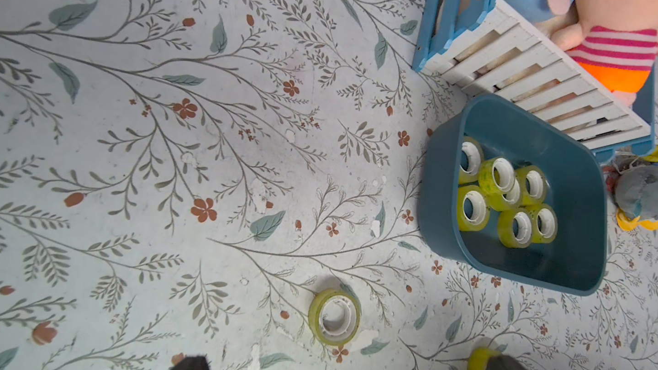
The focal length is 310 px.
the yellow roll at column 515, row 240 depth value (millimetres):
375
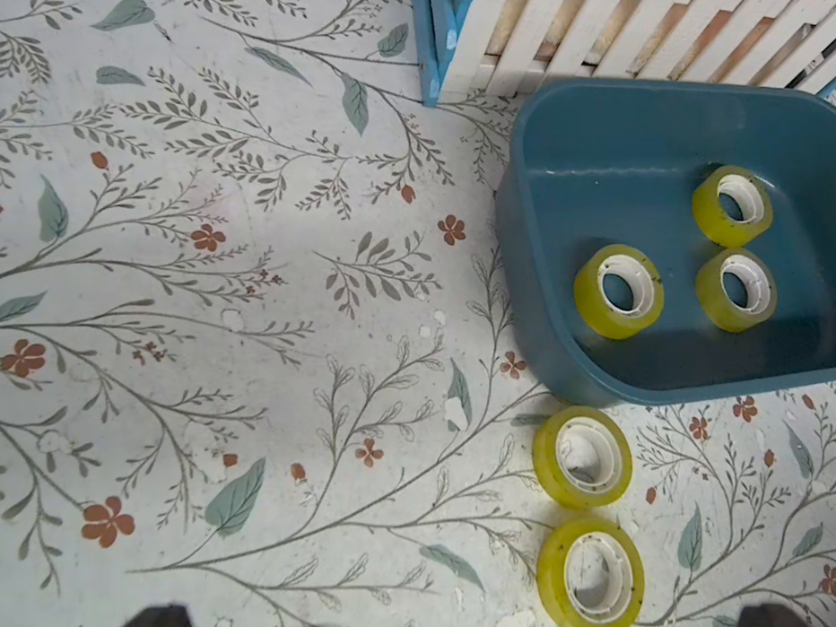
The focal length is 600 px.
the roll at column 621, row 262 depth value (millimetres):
355
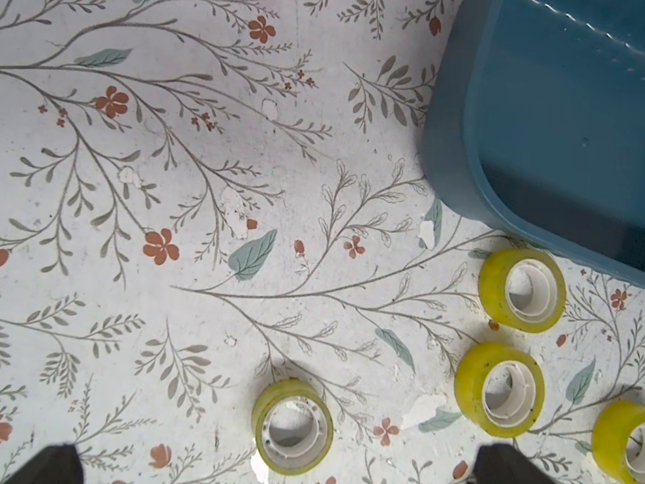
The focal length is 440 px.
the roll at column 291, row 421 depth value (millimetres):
248
